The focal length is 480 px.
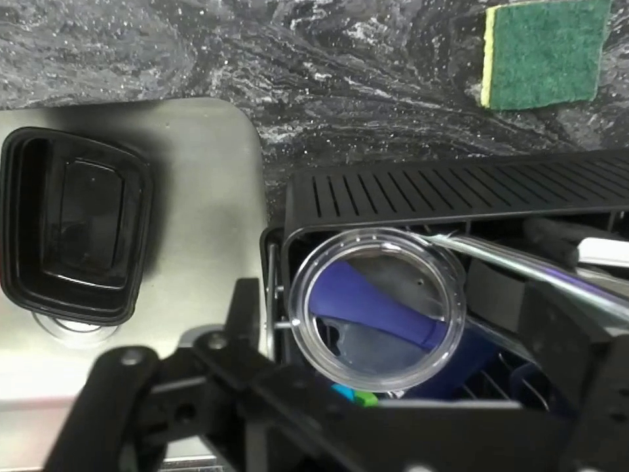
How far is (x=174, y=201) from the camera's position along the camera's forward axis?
0.56 meters

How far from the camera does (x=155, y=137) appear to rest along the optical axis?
521mm

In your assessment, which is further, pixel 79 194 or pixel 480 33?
pixel 79 194

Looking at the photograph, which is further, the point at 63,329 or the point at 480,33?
the point at 63,329

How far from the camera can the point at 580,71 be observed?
349 millimetres

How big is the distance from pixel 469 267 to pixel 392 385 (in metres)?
0.07

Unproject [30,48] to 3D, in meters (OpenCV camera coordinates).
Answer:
(-0.202, -0.134, 0.339)

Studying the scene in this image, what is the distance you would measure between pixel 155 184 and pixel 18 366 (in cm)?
33.9

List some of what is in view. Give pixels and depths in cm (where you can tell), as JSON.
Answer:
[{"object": "clear round lid", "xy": [376, 307]}, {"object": "black tray", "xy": [82, 223], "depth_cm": 56.4}]

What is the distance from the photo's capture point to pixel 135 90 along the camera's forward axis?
0.36 m

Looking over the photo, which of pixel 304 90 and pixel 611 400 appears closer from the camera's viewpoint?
pixel 611 400

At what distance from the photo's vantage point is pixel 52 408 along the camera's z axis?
63.6 cm

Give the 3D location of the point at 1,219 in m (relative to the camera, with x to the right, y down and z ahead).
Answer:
(-0.335, -0.018, 0.508)

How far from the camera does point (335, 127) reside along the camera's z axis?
376 millimetres

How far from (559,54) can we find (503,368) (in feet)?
0.76

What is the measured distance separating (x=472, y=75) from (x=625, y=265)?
0.666 feet

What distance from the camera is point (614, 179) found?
11.07 inches

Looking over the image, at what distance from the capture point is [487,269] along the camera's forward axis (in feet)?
0.74
